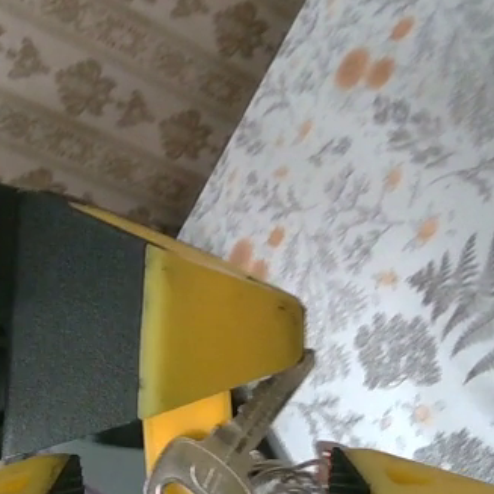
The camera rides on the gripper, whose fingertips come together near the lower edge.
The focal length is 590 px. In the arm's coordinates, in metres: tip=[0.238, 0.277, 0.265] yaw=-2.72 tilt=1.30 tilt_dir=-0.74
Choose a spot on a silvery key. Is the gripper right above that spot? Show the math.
Silvery key: at (203, 488)
Spot straight below the gripper: right of the picture
Error right in the picture ~ -0.036 m
Error up in the picture ~ 0.011 m
Picture right, in the arm's axes = (cos(yaw), sin(yaw)) = (cos(-2.72), sin(-2.72)) = (-0.912, -0.409)
Picture up, in the arm's axes = (-sin(yaw), cos(yaw)) = (0.409, -0.912)
Move = error right * picture right + error up * picture up = -0.036 * (-0.912, -0.409) + 0.011 * (0.409, -0.912) = (0.037, 0.005) m
Goal = tip + move = (0.238, 0.277) + (0.037, 0.005) = (0.275, 0.282) m
Length of the move = sqrt(0.037**2 + 0.005**2) = 0.037 m
Lined up (within 0.02 m)? 0.037 >= 0.02, so no
